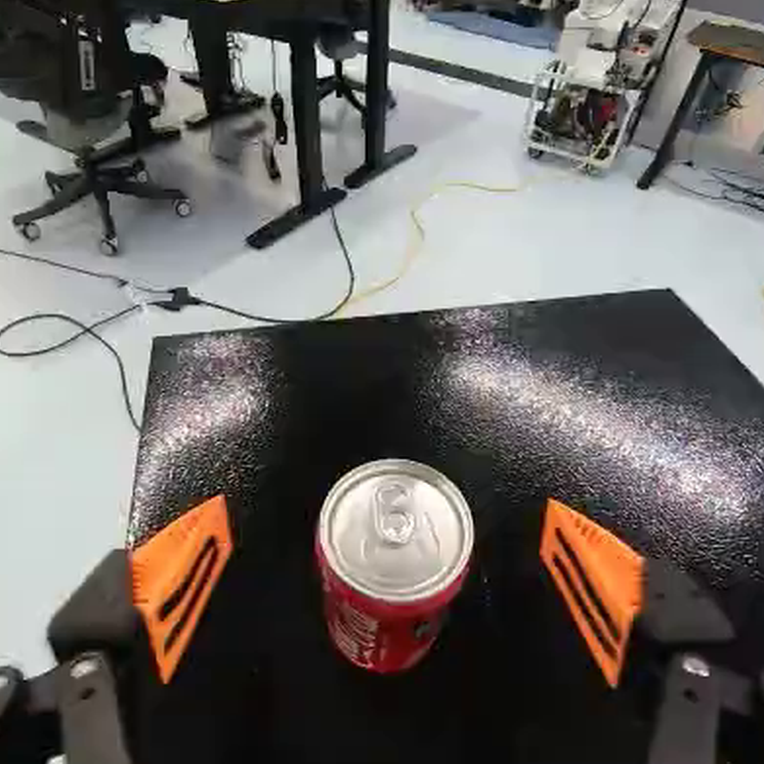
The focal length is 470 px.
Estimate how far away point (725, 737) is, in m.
0.105
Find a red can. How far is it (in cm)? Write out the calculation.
Location: (395, 530)
Edge pixels: (319, 565), (467, 565)
Size in the image = 467 - 319 = 148 px
Physical size ≈ 5.1 cm
Depth = focal length × physical size / size in the image = 470 × 5.1 / 148 = 16.2 cm
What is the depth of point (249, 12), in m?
1.289
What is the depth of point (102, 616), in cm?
11.9
